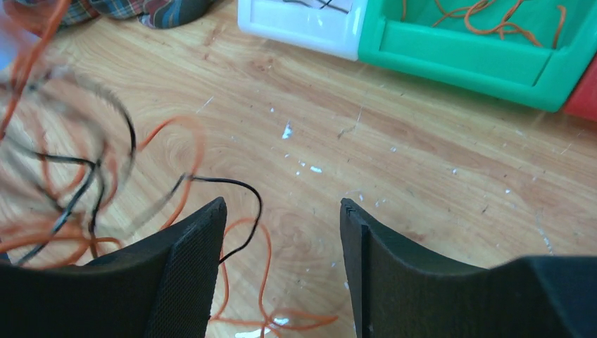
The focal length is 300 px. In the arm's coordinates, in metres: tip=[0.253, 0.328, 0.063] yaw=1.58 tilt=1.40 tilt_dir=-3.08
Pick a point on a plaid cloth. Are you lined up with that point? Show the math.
Plaid cloth: pixel (162, 14)
Spot straight below the gripper: (310, 237)
Error right in the image ≈ -0.167 m
Error up in the image ≈ 0.273 m
Image right, in the arm's axes = (cos(yaw), sin(yaw)) = (cos(1.58), sin(1.58)) = (-0.009, 1.000)
Image up, in the arm's axes = (-sin(yaw), cos(yaw)) = (-1.000, -0.009)
Move = error right * image right + error up * image up = -0.167 * (-0.009, 1.000) + 0.273 * (-1.000, -0.009) = (-0.271, -0.169) m
Target = tip + move = (0.253, 0.328) + (-0.271, -0.169) = (-0.018, 0.159) m
Distance to move = sqrt((-0.271)^2 + (-0.169)^2) = 0.319 m
Lined up (within 0.02 m)? 0.319 >= 0.02, so no
